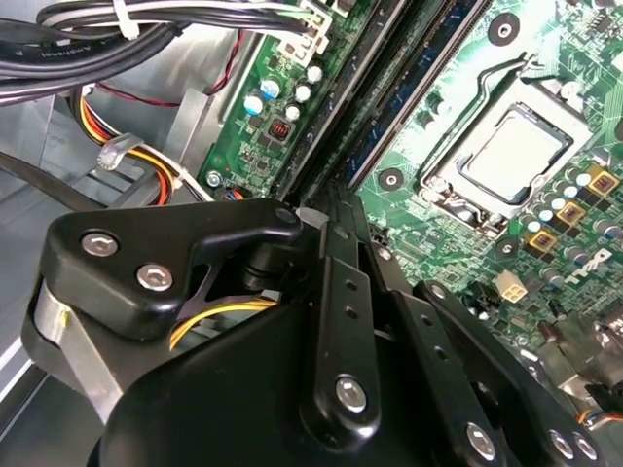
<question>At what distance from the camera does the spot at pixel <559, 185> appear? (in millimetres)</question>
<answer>Looks like 179 mm.</answer>
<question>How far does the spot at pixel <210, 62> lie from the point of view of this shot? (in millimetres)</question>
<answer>About 173 mm from the camera.</answer>
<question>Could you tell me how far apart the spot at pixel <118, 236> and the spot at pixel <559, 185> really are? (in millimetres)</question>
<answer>About 187 mm apart.</answer>
